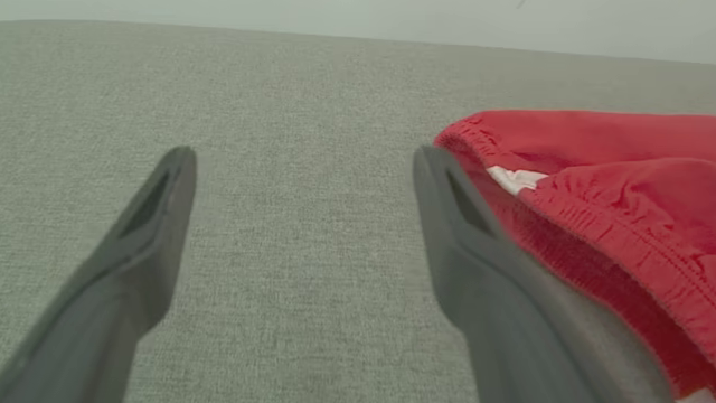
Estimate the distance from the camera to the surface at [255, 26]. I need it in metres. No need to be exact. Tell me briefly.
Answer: The depth is 0.64 m.
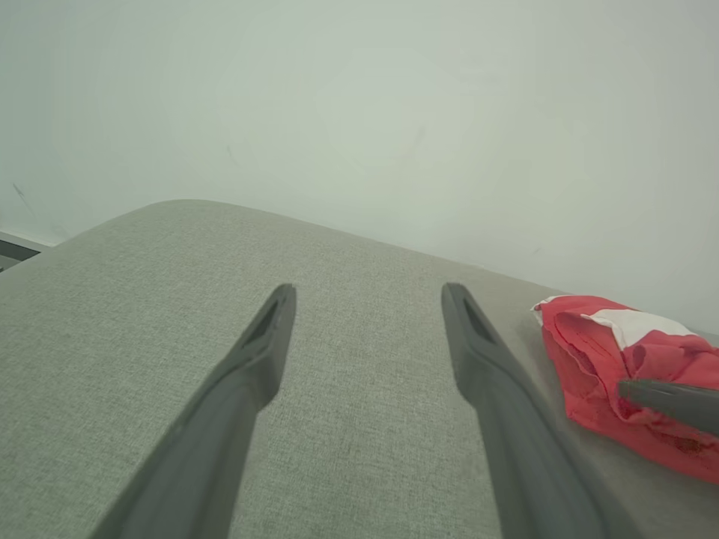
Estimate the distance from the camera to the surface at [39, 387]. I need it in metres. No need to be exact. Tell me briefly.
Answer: The depth is 0.21 m.
